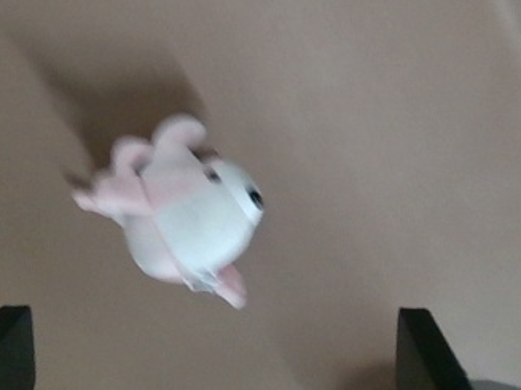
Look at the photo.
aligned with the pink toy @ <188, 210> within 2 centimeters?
no

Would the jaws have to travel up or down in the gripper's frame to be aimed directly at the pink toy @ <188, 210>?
down

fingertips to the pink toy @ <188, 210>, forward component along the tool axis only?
11.8 inches

